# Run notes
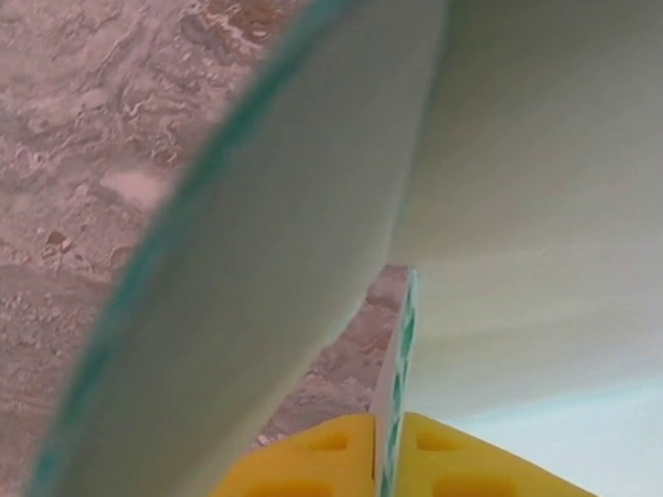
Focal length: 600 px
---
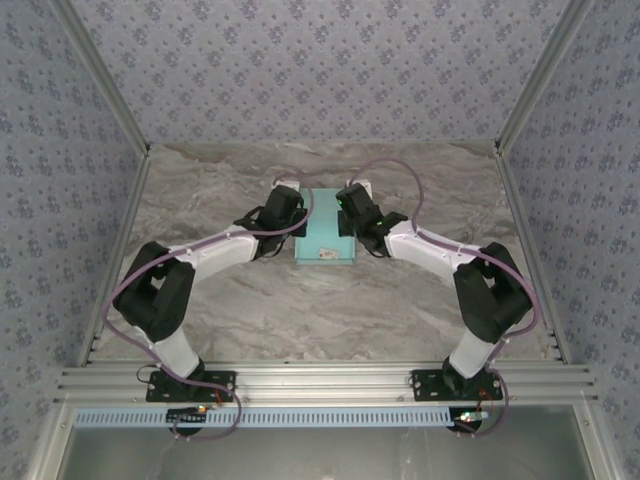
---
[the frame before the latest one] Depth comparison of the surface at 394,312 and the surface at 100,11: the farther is the surface at 100,11.
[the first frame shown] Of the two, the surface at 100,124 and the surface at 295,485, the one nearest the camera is the surface at 295,485.
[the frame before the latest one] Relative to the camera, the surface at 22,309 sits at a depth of 19.8 centimetres.
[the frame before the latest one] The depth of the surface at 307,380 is 19.6 centimetres.
